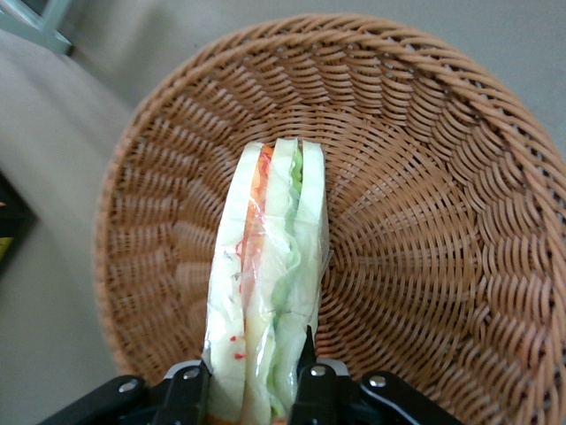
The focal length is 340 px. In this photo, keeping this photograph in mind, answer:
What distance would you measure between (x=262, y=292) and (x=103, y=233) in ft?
0.523

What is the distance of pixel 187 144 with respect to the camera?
9.87 inches

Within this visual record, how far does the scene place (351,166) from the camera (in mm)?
228

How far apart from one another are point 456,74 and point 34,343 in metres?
0.437

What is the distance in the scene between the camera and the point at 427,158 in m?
0.215

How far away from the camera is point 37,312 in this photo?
1.144 feet

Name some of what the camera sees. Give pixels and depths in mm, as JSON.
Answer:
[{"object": "sandwich", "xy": [270, 292], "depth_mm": 140}]

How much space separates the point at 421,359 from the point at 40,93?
1.339 ft

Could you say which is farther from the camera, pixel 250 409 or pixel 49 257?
pixel 49 257

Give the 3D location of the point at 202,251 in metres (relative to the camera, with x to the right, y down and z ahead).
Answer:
(-0.064, 0.026, 0.264)

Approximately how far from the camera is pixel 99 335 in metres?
0.323

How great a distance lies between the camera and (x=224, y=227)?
15.9 cm

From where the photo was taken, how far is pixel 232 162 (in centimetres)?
25.3

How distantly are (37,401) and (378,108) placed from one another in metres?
0.429

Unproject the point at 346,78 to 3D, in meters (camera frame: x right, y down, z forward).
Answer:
(0.037, -0.084, 0.206)

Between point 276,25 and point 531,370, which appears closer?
point 531,370

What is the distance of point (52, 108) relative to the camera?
331 mm

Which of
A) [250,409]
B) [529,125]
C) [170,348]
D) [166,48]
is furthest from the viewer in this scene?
[166,48]
